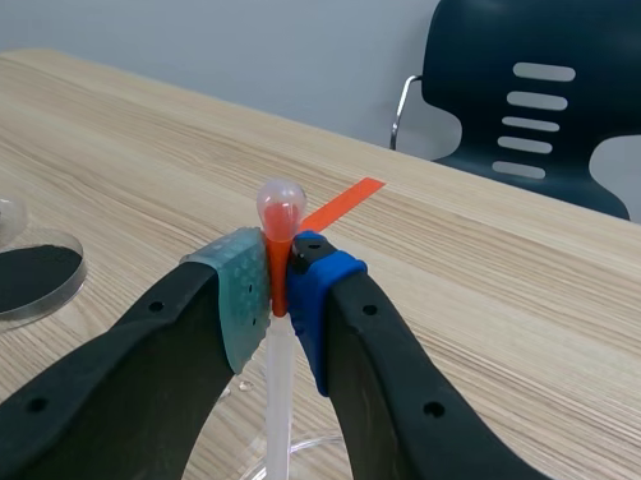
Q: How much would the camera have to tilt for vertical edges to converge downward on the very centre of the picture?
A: 55°
